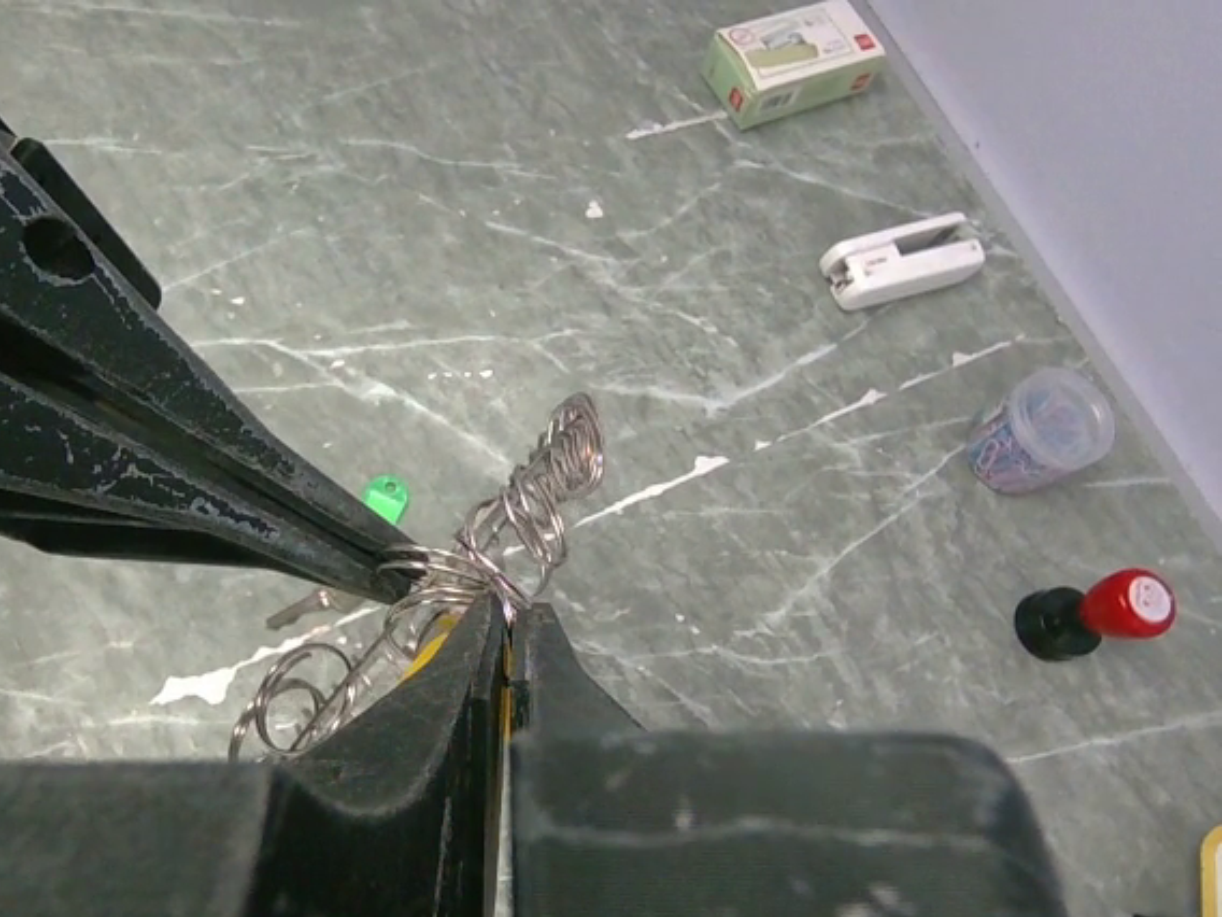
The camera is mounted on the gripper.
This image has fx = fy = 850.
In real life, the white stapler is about 4.0 in long.
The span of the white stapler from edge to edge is 1.6 in.
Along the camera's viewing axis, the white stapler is 20.6 in out.
